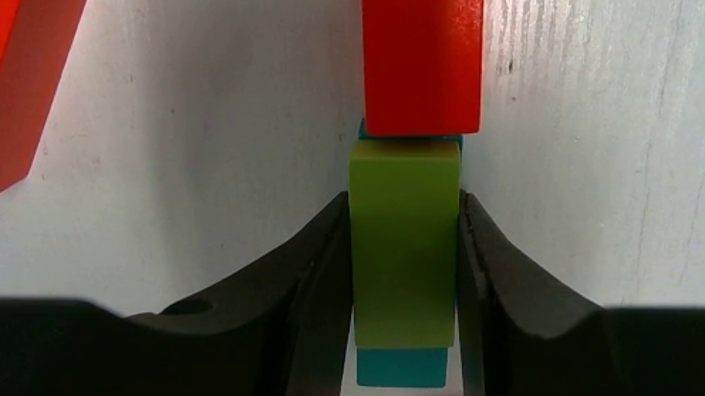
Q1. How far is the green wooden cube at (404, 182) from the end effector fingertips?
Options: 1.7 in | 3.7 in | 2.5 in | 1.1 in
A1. 1.1 in

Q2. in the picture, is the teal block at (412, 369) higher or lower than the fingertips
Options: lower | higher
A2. lower

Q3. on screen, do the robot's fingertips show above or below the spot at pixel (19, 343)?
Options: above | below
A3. above

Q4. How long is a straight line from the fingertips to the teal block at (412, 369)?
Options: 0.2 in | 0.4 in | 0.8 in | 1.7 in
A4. 1.7 in

